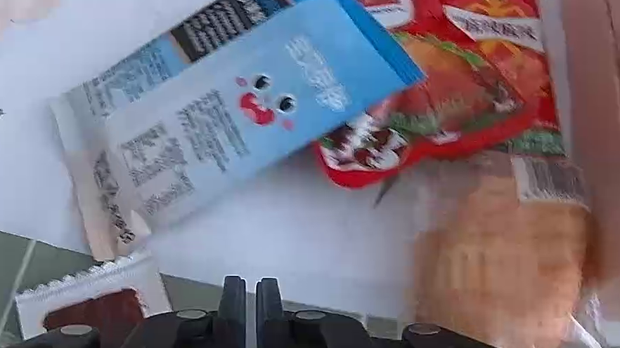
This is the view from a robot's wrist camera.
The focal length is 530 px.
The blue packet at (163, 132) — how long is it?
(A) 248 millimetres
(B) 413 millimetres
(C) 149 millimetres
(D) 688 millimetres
(C) 149 millimetres
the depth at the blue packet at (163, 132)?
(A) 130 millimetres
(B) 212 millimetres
(B) 212 millimetres
